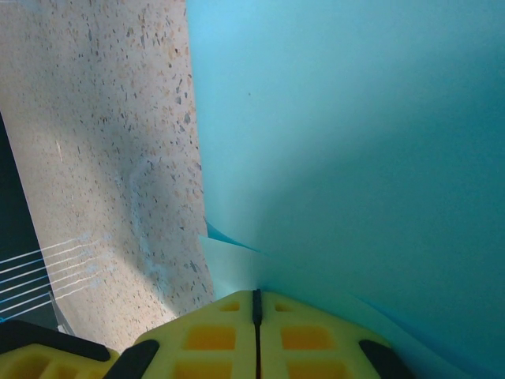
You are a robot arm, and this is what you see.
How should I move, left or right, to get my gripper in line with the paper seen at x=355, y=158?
right

